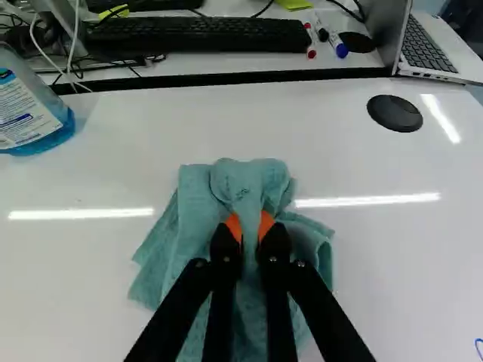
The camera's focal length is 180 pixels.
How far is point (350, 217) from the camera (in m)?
0.214
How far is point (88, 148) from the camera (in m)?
0.258
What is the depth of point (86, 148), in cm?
25.7
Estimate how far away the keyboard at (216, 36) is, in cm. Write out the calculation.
Actual size ≈ 42.9 cm
Opposite edges: (85, 38), (308, 35)
Size in the image = √((308 - 85)² + (38 - 35)²) = 223 px
Depth = focal length · actual size / size in the image = 180 · 42.9 / 223 = 34.6 cm
